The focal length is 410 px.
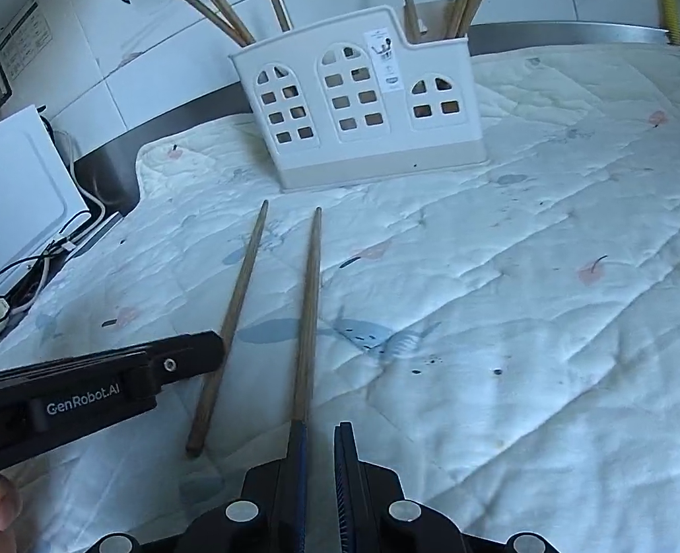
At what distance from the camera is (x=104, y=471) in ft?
0.488

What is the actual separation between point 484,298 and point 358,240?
0.099m

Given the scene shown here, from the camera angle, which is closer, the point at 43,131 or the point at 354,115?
the point at 354,115

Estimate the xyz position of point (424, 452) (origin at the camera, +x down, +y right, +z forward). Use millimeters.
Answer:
(57, 29, 124)

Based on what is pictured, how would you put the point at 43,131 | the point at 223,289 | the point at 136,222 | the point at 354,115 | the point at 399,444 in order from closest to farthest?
the point at 399,444
the point at 223,289
the point at 354,115
the point at 136,222
the point at 43,131

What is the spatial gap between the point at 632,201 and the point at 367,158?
210 mm

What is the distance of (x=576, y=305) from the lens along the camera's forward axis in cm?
15.7

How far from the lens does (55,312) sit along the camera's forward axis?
12.71 inches

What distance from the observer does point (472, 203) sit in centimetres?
26.0

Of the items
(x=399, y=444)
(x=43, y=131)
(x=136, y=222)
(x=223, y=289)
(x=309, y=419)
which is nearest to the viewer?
(x=399, y=444)

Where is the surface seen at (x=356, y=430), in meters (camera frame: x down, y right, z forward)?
(0.055, 0.006, 0.140)

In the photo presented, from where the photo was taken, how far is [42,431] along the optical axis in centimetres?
7.9

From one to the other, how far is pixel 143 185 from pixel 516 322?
23.12 inches

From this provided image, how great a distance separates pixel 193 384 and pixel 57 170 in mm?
582

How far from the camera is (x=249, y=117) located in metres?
0.482

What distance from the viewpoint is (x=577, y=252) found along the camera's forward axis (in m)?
0.187

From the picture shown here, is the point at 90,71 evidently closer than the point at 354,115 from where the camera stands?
No

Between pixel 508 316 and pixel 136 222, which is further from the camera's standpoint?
pixel 136 222

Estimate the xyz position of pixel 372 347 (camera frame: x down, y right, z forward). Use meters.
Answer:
(0.031, 0.014, 0.174)

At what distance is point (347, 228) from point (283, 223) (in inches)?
2.45

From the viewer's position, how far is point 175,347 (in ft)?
0.517

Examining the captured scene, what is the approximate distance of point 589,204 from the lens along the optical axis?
0.729 ft

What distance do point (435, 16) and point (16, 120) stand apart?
2.008ft
